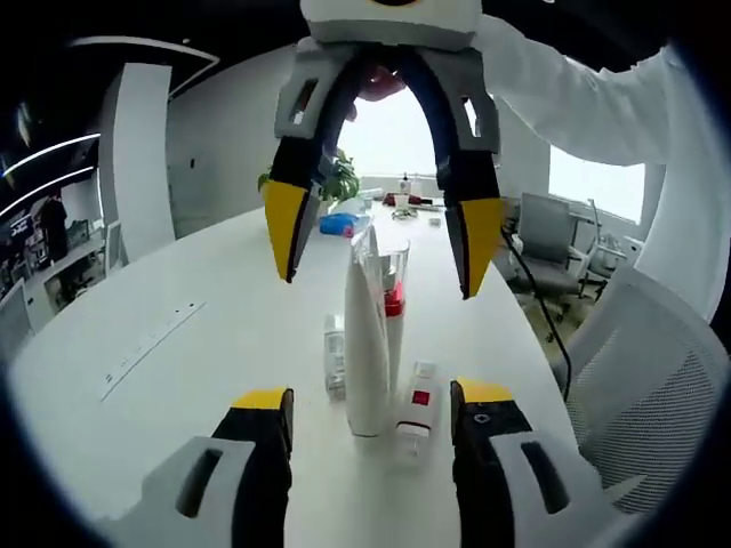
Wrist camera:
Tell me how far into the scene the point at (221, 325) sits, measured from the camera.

0.325 m

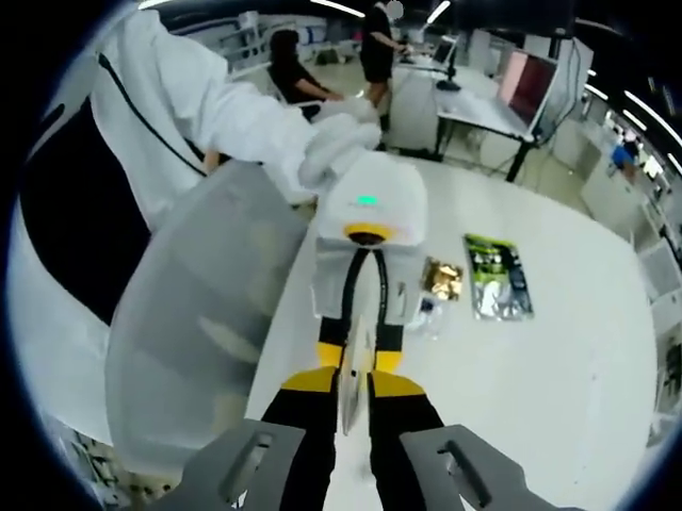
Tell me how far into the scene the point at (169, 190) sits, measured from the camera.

0.198 m

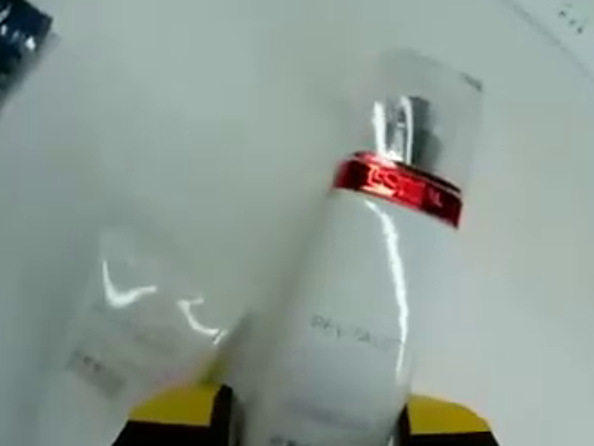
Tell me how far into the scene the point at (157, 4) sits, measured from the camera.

0.155 m

